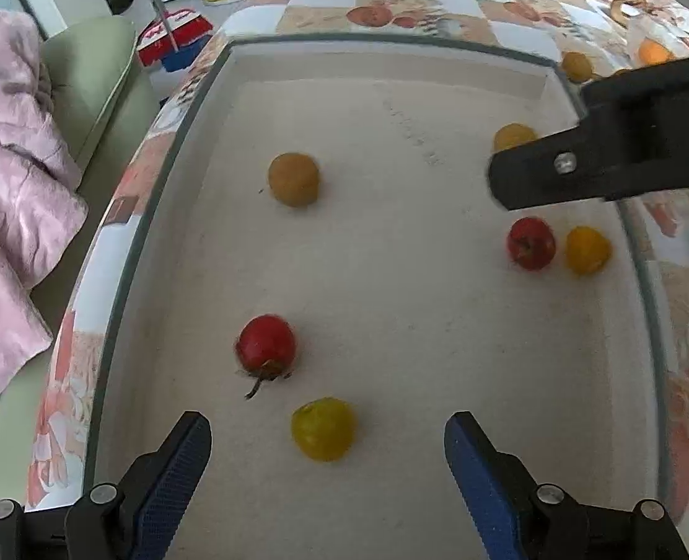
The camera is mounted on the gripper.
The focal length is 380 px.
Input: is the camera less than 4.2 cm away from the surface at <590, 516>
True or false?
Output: false
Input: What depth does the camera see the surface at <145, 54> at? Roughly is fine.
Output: Somewhere near 114 cm.
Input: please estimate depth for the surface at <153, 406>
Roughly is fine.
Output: About 14 cm.
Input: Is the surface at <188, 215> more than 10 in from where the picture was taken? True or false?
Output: false
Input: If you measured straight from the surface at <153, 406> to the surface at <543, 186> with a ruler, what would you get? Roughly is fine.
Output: roughly 16 cm
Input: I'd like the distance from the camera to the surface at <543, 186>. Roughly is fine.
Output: Roughly 10 cm from the viewpoint.
